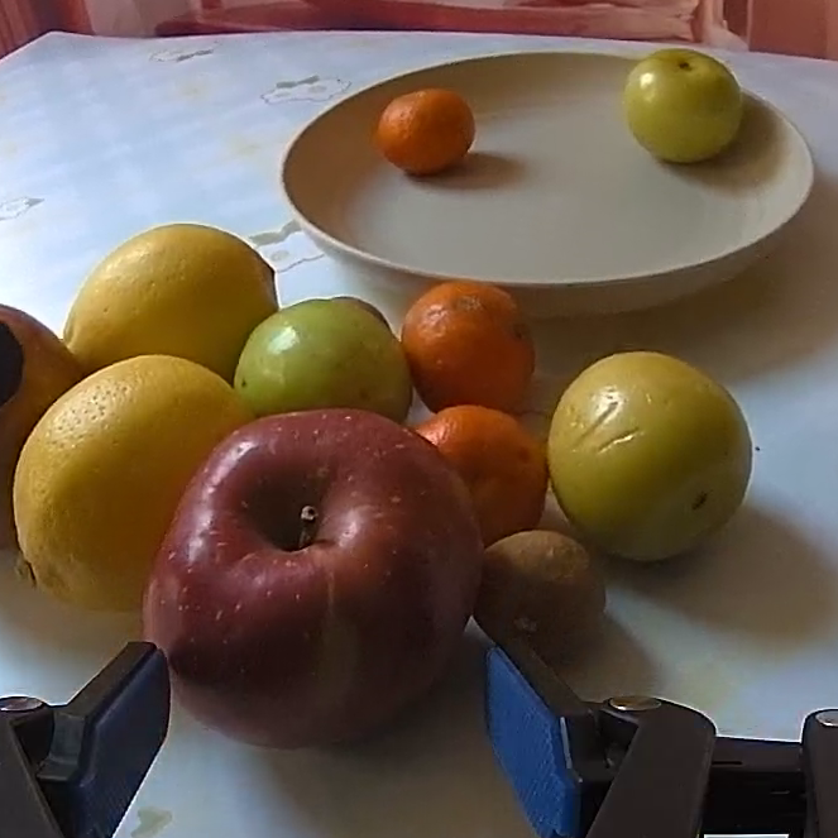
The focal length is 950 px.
Moving straight at a fixed speed, which of the red apple at (310, 595) or the orange at (465, 339) would take the camera fewer seconds to touch? Format: JSON
=> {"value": "the red apple"}
Someone ordered these by distance from the lens, farthest first: the green apple at (683, 100), then the red apple at (310, 595). Is that correct or wrong? Format: JSON
=> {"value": "correct"}
Would the green apple at (683, 100) survive a crop that discards the right half of the image? Format: JSON
=> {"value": "no"}
Tapping the orange at (465, 339) on its right side as the camera sees it: will that move the orange at (465, 339) away from the green apple at (683, 100)? Format: JSON
=> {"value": "yes"}
If the beige plate at (556, 207) were slid straight up to the top edge of the photo, would it still be in the right half? Format: JSON
=> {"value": "yes"}
